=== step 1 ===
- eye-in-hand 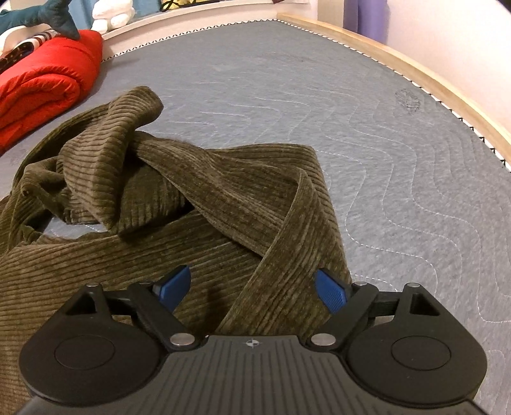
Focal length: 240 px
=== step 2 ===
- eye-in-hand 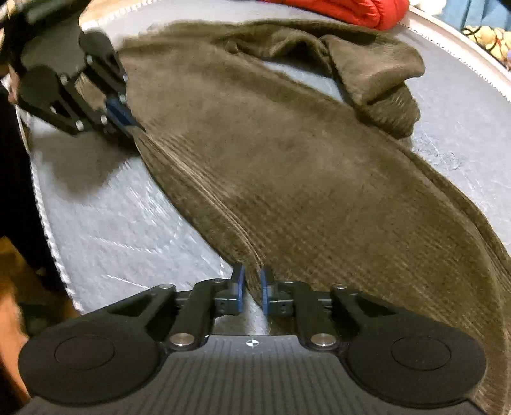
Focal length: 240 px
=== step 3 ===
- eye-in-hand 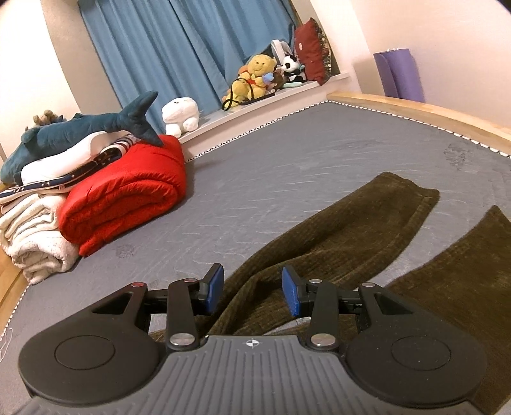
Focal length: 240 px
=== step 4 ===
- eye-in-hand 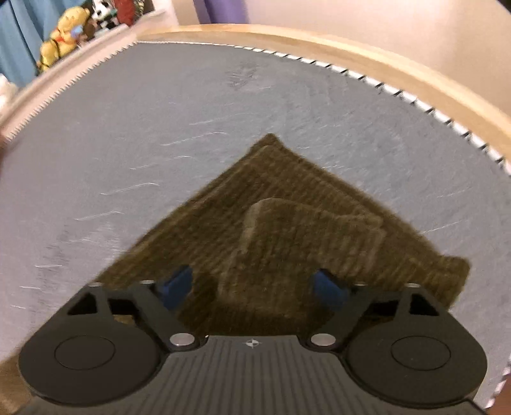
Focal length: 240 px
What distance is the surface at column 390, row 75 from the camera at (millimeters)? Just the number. 323
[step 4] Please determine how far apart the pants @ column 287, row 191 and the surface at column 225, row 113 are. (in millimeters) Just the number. 195
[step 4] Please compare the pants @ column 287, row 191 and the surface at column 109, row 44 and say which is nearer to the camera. pants @ column 287, row 191
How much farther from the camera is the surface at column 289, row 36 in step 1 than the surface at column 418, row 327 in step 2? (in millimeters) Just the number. 644
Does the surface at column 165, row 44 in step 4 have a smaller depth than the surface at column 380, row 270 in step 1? Nope.
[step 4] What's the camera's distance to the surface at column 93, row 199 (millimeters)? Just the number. 285
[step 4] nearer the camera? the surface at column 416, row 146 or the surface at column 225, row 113 surface at column 416, row 146
